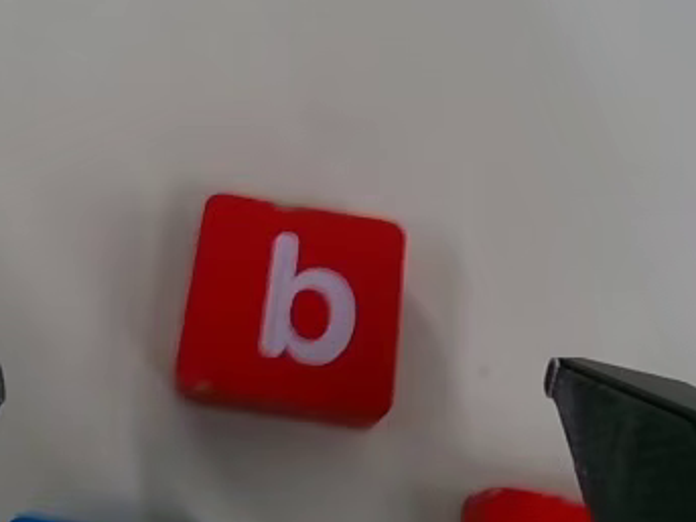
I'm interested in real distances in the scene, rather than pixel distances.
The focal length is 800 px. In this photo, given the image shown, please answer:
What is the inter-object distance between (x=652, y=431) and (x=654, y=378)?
11 mm

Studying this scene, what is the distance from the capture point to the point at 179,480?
12.2 cm

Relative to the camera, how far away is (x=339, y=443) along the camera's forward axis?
0.128m

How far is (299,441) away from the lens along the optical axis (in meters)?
0.127

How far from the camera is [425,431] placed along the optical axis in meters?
0.131

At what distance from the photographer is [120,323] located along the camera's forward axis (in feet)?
0.429

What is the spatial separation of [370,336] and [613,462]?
4.3 cm

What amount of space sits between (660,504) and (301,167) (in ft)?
0.285

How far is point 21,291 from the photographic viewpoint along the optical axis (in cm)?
13.1

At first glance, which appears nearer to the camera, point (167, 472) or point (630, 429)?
point (630, 429)

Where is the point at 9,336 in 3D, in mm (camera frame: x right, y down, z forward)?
(-56, 12, 127)

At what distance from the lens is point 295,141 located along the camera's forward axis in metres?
0.150

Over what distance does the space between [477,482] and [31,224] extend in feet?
0.286

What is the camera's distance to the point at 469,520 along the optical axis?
0.122 metres

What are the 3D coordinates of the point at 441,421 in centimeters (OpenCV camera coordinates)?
(1.5, 2.6, 13.2)

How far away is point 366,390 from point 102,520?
45mm

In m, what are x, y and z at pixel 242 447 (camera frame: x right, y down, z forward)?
(-0.017, 0.030, 0.125)

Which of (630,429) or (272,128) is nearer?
(630,429)

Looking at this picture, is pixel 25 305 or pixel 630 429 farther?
pixel 25 305

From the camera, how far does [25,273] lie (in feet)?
0.434
